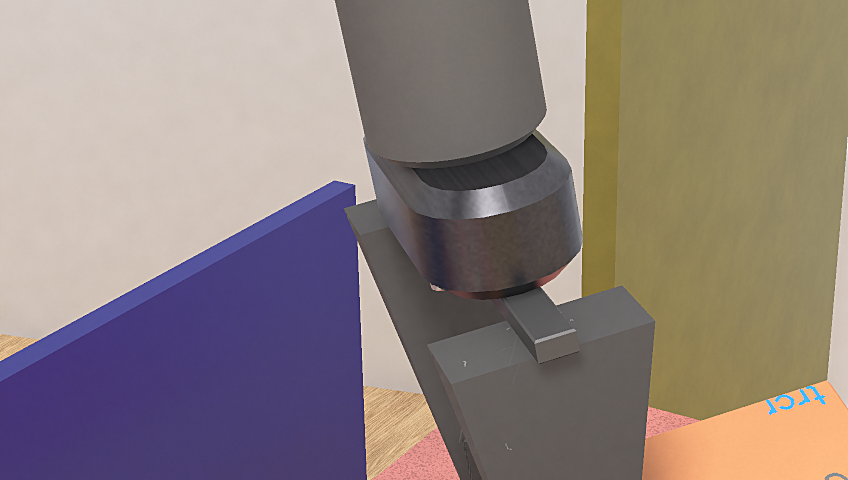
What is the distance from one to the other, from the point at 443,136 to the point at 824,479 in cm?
14.5

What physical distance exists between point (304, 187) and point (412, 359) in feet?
7.94

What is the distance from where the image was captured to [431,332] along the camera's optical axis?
17.68 inches

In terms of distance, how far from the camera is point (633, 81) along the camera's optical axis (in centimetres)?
144.5

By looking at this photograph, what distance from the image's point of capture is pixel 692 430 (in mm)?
445

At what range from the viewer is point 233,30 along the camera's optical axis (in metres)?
2.79

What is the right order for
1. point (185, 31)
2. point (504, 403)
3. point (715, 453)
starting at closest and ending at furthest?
point (504, 403) → point (715, 453) → point (185, 31)

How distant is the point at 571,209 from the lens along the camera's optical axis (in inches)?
14.59

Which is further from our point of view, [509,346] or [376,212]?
[376,212]

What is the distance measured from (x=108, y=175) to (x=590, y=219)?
5.460 feet

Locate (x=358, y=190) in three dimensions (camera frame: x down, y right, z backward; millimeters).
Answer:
(-85, -113, -2825)

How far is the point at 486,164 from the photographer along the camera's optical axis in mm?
372

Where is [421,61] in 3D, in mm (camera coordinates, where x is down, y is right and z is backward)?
(-39, -1, -361)

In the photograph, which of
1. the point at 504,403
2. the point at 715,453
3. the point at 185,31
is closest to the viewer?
the point at 504,403

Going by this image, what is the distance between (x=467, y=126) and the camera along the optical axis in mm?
368

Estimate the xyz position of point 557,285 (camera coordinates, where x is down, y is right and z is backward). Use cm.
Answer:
(7.7, 22.6, -277.0)

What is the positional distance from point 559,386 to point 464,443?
10.4 centimetres

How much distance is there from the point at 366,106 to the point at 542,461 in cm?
9.1

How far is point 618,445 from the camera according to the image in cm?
37.8

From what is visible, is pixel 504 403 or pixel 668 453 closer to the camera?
pixel 504 403

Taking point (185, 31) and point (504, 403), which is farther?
point (185, 31)

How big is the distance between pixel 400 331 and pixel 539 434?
3.38 inches

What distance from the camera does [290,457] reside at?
1.28 meters
